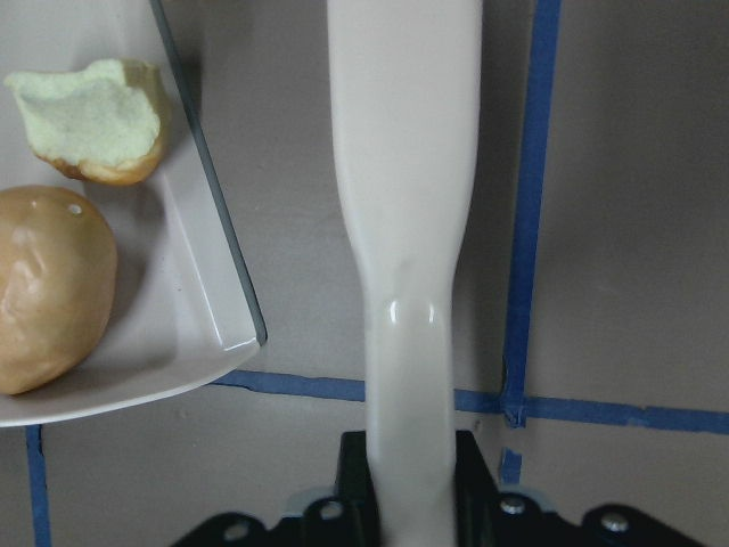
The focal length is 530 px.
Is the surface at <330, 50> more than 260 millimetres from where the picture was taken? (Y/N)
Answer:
N.
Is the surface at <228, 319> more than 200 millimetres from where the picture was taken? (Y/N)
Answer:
Y.
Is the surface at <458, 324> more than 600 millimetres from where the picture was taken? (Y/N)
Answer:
N.
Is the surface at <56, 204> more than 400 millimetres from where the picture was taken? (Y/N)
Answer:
N.
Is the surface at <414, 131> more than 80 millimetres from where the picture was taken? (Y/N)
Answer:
Y.
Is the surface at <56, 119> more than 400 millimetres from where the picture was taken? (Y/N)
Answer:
N.
